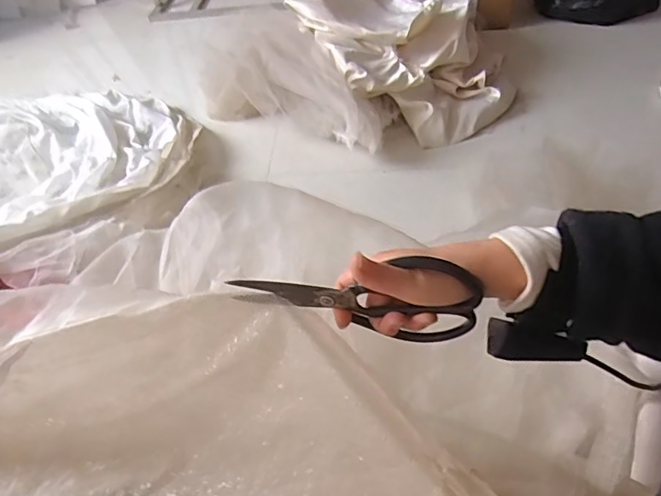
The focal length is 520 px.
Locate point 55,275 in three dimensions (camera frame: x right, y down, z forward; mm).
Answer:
(-529, 53, 1011)

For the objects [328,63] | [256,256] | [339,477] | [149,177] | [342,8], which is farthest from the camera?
[342,8]

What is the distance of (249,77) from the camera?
1522 mm

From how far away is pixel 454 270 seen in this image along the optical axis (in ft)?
1.210

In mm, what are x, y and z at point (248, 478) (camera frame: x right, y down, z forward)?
(-68, 191, 435)

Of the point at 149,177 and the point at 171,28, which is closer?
the point at 149,177

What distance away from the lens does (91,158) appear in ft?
4.480

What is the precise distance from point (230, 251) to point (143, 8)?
193.4cm

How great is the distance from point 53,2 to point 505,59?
1861mm

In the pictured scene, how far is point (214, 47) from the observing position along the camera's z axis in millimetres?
1838

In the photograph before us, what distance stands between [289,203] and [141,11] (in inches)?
73.19

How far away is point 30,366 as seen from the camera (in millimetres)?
572

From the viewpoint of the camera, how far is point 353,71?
1.410 meters

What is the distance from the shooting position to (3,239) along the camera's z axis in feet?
3.449

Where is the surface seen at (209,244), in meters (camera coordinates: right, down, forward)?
(-0.173, -0.005, 0.751)

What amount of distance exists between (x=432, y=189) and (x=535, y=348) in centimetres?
100.6

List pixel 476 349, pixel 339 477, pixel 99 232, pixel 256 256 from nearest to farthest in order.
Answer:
pixel 339 477 → pixel 476 349 → pixel 256 256 → pixel 99 232

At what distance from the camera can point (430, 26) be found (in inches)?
58.10

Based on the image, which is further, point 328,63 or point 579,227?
point 328,63

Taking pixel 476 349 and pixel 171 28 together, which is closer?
pixel 476 349

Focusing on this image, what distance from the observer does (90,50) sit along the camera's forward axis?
236.9 cm

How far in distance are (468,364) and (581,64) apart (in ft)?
5.246

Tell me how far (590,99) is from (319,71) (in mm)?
893
